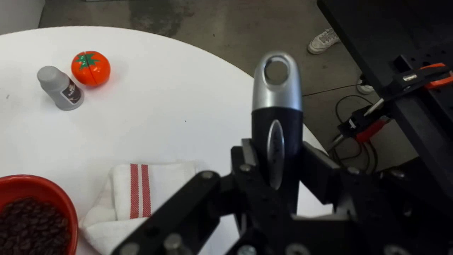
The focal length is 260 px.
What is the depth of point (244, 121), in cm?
44.0
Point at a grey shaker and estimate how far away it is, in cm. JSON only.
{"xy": [59, 88], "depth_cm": 38.2}
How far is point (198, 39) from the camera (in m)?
1.640
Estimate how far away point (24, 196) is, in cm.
33.6
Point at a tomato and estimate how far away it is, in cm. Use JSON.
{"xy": [91, 68], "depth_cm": 41.5}
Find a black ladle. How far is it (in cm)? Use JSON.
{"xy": [277, 116], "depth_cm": 14.8}
